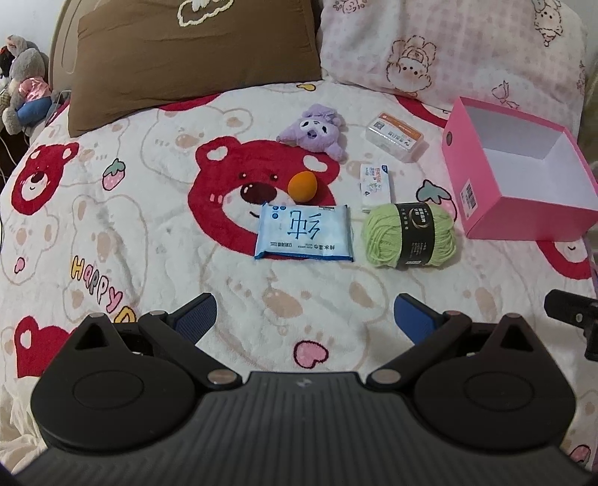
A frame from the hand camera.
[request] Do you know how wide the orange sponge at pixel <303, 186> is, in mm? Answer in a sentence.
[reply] The span of the orange sponge at pixel <303, 186> from edge to edge is 47 mm.
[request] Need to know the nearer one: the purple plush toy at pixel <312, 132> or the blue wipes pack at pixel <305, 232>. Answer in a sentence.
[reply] Of the purple plush toy at pixel <312, 132> and the blue wipes pack at pixel <305, 232>, the lower depth value goes to the blue wipes pack.
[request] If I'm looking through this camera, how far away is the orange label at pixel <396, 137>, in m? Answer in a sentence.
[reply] From where the picture was taken, the orange label at pixel <396, 137> is about 0.420 m away.
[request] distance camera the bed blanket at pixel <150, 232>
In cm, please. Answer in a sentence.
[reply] The distance between the lens and the bed blanket at pixel <150, 232> is 37.4 cm.
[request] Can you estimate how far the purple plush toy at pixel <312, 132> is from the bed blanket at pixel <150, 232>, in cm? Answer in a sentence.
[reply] The estimated distance from the purple plush toy at pixel <312, 132> to the bed blanket at pixel <150, 232> is 29.5 cm.
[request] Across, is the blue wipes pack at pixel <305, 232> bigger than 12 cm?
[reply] no
